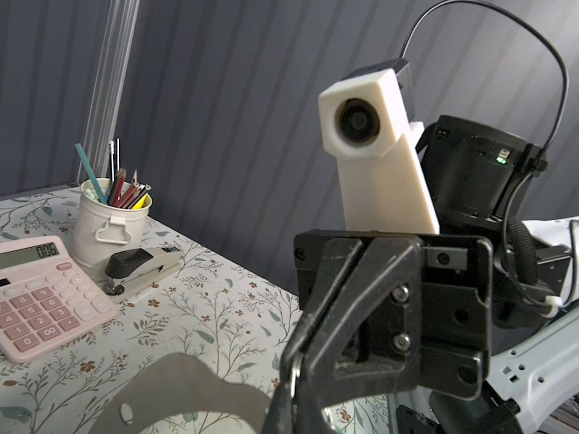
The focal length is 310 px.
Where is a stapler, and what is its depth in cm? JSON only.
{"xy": [135, 269], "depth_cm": 44.6}
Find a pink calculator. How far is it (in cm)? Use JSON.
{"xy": [30, 296], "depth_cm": 36.2}
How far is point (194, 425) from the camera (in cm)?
33.7
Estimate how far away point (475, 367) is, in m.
0.14
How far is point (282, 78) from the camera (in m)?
0.60
